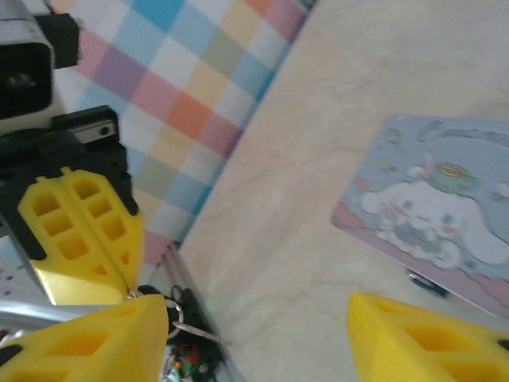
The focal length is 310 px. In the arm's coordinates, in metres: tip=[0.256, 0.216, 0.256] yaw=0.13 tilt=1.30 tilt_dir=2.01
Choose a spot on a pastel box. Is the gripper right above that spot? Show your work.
Pastel box: at (429, 207)
Going straight down, the gripper lands: below the picture
Offset right in the picture ≈ 0.018 m
Offset up in the picture ≈ 0.118 m
Picture right, in the arm's axes = (cos(yaw), sin(yaw)) = (cos(0.13), sin(0.13)) = (0.992, 0.130)
Picture up, in the arm's axes = (-sin(yaw), cos(yaw)) = (-0.130, 0.992)
Move = offset right × picture right + offset up × picture up = 0.018 × (0.992, 0.130) + 0.118 × (-0.130, 0.992) = (0.003, 0.119) m
Target = tip + move = (0.256, 0.216) + (0.003, 0.119) = (0.259, 0.335) m
Distance to move = √(0.003² + 0.119²) = 0.119 m
Lined up (within 0.02 m)? 0.119 ≥ 0.02, so no
